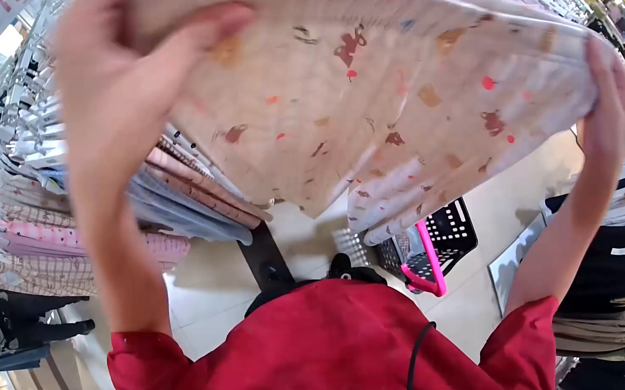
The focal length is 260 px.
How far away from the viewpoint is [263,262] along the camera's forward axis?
1460 mm

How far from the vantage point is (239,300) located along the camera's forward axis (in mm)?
1392

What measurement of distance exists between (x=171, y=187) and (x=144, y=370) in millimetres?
307

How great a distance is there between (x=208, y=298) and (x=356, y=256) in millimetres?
930

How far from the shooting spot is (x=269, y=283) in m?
1.458

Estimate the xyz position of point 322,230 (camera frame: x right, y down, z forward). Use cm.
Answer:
(6.0, 20.3, 147.7)

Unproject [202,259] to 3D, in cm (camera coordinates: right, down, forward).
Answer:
(-64.1, 37.9, 137.9)

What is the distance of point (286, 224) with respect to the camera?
147.4 cm

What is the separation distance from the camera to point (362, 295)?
1.377ft

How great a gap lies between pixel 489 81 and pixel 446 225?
1.266 metres

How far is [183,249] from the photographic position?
1091mm

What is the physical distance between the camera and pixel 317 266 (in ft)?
4.735

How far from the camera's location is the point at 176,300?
4.367ft

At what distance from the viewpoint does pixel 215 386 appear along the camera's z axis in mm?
209

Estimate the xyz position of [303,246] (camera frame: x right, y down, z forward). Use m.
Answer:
(-0.048, 0.296, 1.461)

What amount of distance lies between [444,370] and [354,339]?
0.433ft
